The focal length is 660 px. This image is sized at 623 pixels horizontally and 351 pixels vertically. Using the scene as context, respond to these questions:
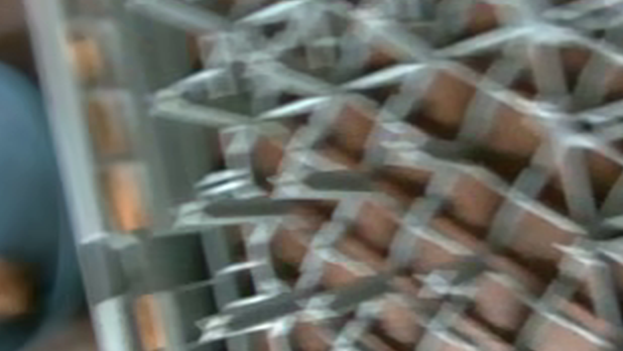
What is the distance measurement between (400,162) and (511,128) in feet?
0.20

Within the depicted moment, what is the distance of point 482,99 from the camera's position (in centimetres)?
31.9

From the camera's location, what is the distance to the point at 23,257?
0.47 metres

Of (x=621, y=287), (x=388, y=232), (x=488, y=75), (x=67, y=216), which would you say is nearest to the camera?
(x=621, y=287)

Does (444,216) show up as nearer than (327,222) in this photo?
Yes

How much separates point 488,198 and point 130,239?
0.18 metres

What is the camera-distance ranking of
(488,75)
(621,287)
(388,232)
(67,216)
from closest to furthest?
(621,287), (488,75), (388,232), (67,216)

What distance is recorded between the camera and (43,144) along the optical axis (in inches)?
18.23

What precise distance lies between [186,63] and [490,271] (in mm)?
217

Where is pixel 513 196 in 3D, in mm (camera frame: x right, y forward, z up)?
(95, 305, -10)

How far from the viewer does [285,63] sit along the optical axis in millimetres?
370

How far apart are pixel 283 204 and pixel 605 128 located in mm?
170

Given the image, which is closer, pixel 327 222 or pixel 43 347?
pixel 327 222

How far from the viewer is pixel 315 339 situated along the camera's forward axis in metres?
0.36

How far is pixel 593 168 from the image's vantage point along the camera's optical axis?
0.29m

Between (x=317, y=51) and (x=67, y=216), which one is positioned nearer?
(x=317, y=51)

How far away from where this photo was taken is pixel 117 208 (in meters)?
0.33

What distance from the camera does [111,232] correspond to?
324mm

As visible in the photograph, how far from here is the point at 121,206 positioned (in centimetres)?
33.5

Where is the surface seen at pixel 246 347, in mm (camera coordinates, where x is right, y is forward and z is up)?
(-37, 375, -100)

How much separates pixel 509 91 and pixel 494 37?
2.7 cm

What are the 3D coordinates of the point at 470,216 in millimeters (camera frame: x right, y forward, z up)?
(81, 326, -21)

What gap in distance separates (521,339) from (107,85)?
24.7 centimetres
